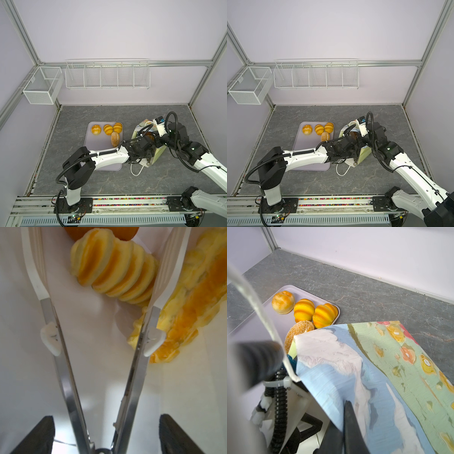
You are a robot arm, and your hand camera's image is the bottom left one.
The z-distance from the camera to the ridged yellow loaf near <115, 270> is 0.15m.
For a straight-on approach to the ridged yellow loaf near <115, 270>, shift the end effector 0.01m to the right and 0.08m up.
